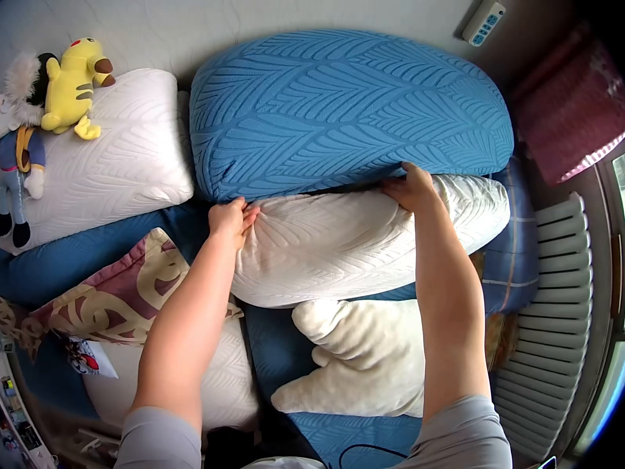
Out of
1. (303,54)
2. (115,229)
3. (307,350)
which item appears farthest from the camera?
(307,350)

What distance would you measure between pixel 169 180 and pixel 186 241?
0.485 feet

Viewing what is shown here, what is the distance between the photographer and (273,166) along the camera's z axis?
0.399m

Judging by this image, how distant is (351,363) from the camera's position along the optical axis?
23.40 inches

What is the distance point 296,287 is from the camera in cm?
45.8

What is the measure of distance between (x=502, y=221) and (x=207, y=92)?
2.459ft

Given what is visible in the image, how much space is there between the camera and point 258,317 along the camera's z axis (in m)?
0.728

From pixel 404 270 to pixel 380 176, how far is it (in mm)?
204

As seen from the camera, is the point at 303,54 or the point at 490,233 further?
the point at 490,233

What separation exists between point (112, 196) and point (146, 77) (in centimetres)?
24.7

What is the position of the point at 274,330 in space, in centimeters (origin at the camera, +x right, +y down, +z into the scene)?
(-11.3, 29.9, 70.2)

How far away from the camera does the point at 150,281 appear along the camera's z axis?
0.356m

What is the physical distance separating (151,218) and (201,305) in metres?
0.309

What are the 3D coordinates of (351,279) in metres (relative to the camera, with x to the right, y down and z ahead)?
(0.080, 0.089, 0.474)

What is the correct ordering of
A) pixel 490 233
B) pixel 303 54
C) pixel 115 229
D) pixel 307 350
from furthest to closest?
pixel 307 350 > pixel 490 233 > pixel 115 229 > pixel 303 54

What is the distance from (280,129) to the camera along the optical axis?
35.2 cm

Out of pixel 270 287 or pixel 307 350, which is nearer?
pixel 270 287

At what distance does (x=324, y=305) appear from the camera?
1.862 ft

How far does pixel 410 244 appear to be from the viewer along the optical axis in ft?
1.461

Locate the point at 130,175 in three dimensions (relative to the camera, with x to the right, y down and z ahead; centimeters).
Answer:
(-31.0, -10.4, 31.9)

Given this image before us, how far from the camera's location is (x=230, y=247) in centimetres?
35.1

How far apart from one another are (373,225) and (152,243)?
390 mm

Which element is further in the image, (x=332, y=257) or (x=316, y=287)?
(x=316, y=287)
